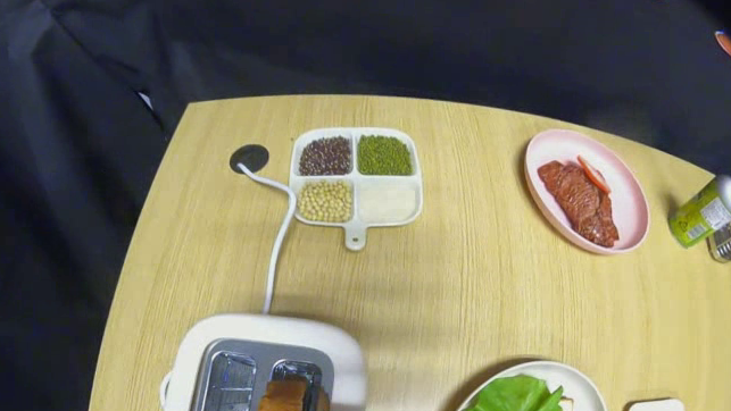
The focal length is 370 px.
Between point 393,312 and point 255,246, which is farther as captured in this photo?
point 255,246

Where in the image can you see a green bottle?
[706,209]

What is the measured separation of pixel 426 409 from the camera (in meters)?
0.317

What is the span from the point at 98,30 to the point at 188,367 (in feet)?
2.571

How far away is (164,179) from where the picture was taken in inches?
19.54

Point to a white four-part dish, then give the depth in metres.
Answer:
(363, 193), 0.458 metres

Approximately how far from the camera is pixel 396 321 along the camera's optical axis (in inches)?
14.78

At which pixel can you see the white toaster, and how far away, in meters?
[271,363], 0.189 meters

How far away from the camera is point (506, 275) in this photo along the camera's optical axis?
1.353 ft

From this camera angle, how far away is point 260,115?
0.585m

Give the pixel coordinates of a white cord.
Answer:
(280,237)

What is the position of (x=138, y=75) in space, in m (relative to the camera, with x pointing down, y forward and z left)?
(-0.369, 0.680, 0.468)

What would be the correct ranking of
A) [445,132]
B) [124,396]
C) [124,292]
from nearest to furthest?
[124,396] < [124,292] < [445,132]

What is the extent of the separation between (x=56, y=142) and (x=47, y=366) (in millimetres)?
569

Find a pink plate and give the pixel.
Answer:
[629,193]

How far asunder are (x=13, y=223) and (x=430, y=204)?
78.0 centimetres

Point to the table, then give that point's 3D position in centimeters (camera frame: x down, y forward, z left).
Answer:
(451, 296), at (11.0, 39.4, -9.8)

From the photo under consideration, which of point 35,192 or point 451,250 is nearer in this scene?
point 451,250

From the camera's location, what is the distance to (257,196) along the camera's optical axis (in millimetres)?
473

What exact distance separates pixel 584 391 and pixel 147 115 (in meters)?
0.998

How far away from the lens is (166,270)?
40.3 centimetres

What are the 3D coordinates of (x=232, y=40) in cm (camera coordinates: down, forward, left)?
(-40.4, 66.3, 23.8)

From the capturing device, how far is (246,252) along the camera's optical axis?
16.59 inches
